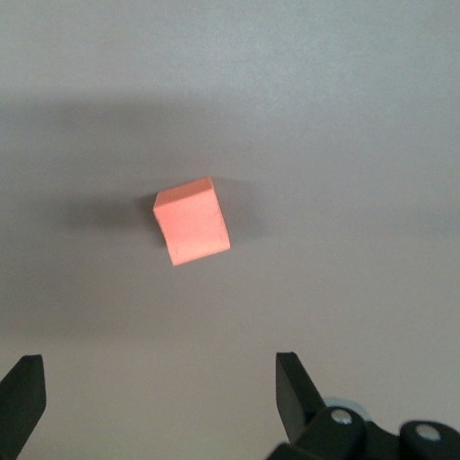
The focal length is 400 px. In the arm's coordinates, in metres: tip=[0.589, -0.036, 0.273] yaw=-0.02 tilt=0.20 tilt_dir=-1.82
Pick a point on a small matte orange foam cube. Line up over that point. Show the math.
Small matte orange foam cube: pixel (187, 210)
Spot straight below the gripper: (183, 208)
Offset right in the image ≈ 0.004 m
Offset up in the image ≈ -0.002 m
Image right, in the arm's axes = (cos(yaw), sin(yaw)) = (cos(-0.02), sin(-0.02)) = (1.000, -0.020)
Image up, in the arm's axes = (-sin(yaw), cos(yaw)) = (0.020, 1.000)
Move = offset right × image right + offset up × image up = 0.004 × (1.000, -0.020) + (-0.002) × (0.020, 1.000) = (0.004, -0.002) m
New position = tip + move = (0.589, -0.036) + (0.004, -0.002) = (0.593, -0.038) m
Distance to move = √(0.004² + (-0.002)²) = 0.004 m
Lined up before the move (within 0.02 m)? 0.004 < 0.02, so yes
